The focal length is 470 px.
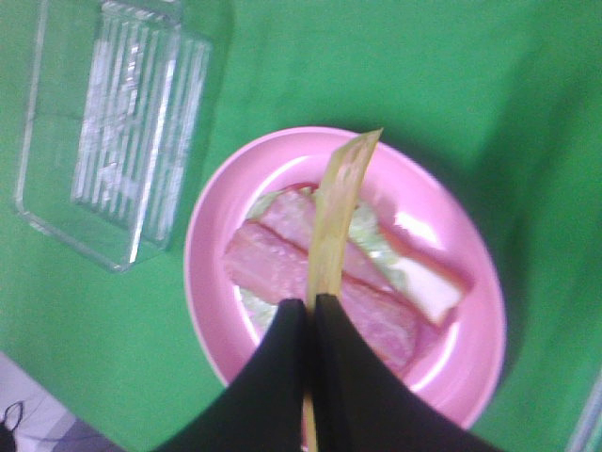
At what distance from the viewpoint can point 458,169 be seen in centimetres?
27.3

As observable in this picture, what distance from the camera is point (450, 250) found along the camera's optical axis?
269 millimetres

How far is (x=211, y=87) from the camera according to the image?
0.346 m

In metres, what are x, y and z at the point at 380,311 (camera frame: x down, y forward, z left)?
(0.058, 0.266, -0.045)

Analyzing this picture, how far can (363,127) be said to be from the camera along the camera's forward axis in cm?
29.6

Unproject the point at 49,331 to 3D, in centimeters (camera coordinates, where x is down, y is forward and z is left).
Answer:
(12.0, 46.6, 24.7)

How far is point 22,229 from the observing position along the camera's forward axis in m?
0.468

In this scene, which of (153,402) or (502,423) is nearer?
(502,423)

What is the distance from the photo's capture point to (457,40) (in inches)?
10.38

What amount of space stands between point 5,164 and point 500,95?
45.4cm

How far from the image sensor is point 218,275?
0.344 meters

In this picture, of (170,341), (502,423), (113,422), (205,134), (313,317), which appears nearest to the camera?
(313,317)

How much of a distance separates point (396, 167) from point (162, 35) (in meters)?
0.213

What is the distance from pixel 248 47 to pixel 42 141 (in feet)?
0.741

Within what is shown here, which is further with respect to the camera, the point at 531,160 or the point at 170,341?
the point at 170,341

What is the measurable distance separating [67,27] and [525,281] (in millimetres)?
403

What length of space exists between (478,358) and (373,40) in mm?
192

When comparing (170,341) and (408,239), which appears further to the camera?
(170,341)

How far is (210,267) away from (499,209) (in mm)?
197

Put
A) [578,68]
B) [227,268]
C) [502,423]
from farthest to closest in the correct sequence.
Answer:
[227,268], [502,423], [578,68]

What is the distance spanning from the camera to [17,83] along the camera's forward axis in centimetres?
44.8

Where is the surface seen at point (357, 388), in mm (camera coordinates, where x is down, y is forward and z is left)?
(29, 77, -9)

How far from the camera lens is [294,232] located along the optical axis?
0.292 metres
